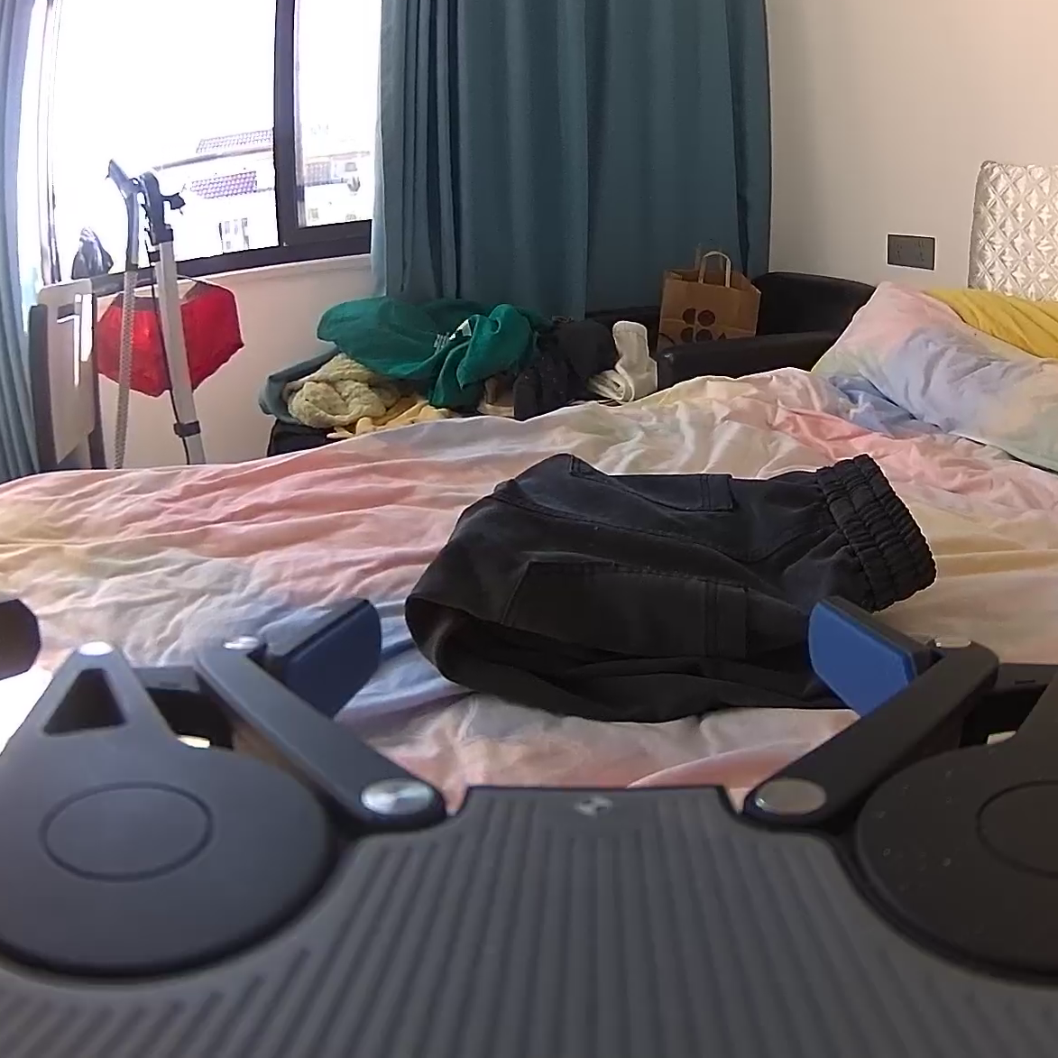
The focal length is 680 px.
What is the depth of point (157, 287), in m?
1.163
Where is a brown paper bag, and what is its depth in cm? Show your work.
Pixel: (703, 307)
Edges: (661, 300), (758, 291)
Apparent size = sqrt((758 - 661)^2 + (300 - 291)^2) = 97 px
Real size ≈ 27.7 cm
Distance from the camera = focal length * real size / apparent size = 680 * 27.7 / 97 = 194.2 cm
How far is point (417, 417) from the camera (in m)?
1.541
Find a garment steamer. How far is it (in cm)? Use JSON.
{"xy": [151, 200], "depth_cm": 100.2}
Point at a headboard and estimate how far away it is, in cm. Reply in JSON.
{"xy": [1048, 229], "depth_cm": 108.4}
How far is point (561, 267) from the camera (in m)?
1.960
